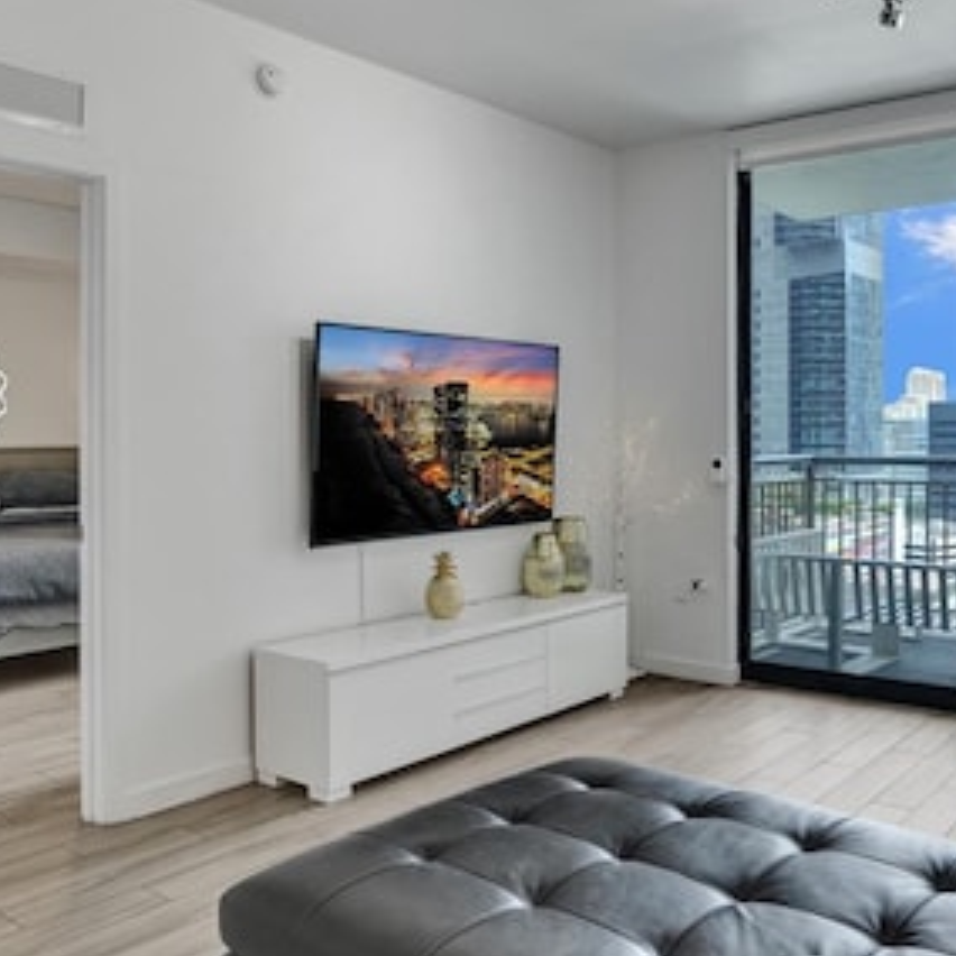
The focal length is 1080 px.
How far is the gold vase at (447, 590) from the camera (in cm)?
424.6
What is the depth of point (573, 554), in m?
4.973
